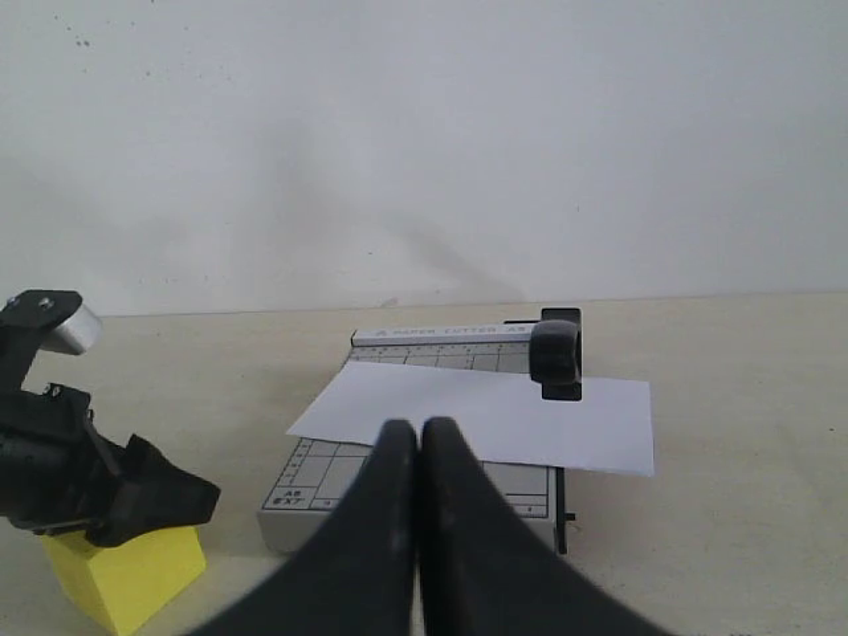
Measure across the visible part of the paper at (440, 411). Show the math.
True span ≈ 24.2 cm
Edge pixels: (315, 401), (651, 429)
Span in the image = √((651 - 315)² + (429 - 401)²) = 337 px
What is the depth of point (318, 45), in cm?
62.7
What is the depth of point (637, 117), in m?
0.600
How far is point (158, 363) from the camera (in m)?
0.695
